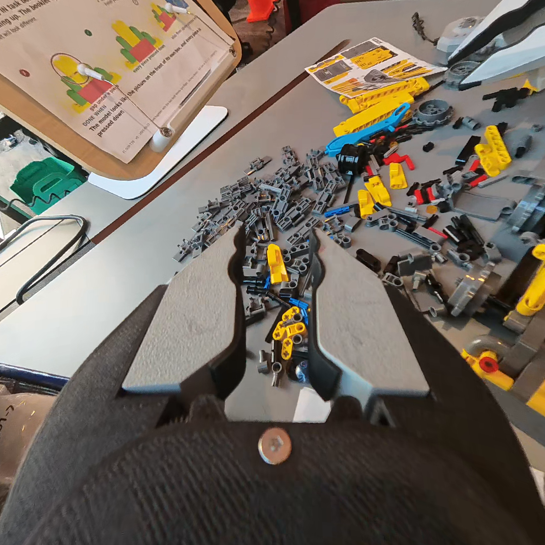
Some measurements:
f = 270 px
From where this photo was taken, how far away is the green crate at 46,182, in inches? 58.6 inches
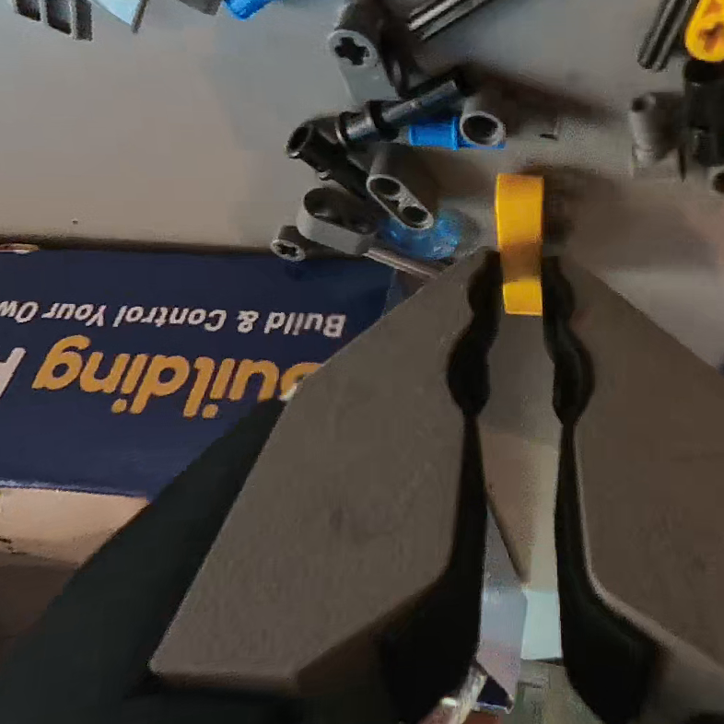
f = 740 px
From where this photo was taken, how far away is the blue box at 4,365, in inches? 6.9 inches
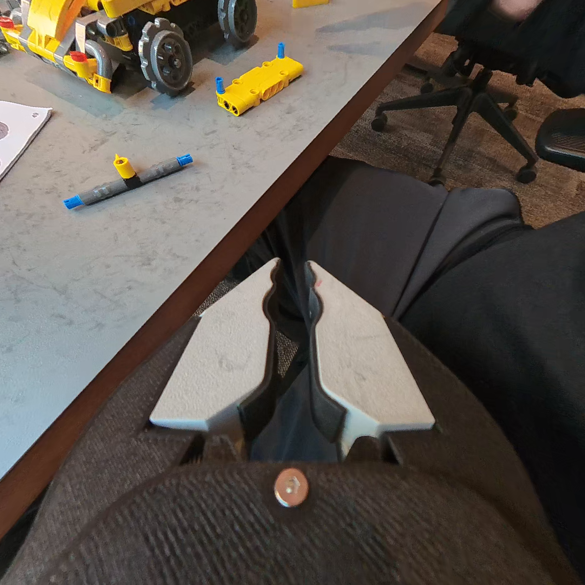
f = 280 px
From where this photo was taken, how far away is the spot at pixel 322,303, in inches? 4.0 inches
